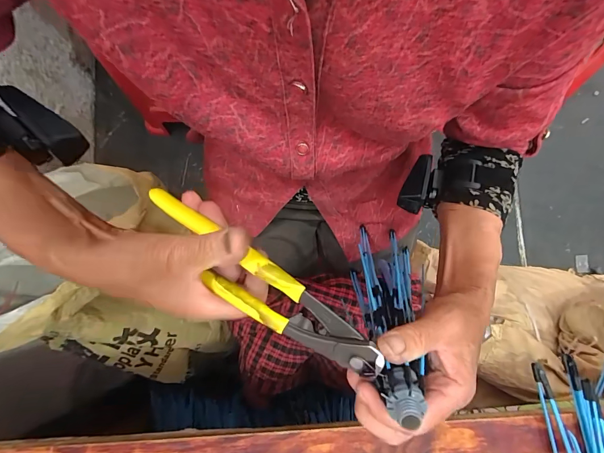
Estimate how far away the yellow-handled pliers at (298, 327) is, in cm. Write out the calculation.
Edges: (148, 195), (384, 363)
Real size parallel to the image plane ≈ 20.7 cm
Size in the image = sqrt((384 - 148)^2 + (363 - 195)^2) = 290 px
Focal length ≈ 320 px
Distance from the camera = focal length * real size / size in the image = 320 * 20.7 / 290 = 22.8 cm
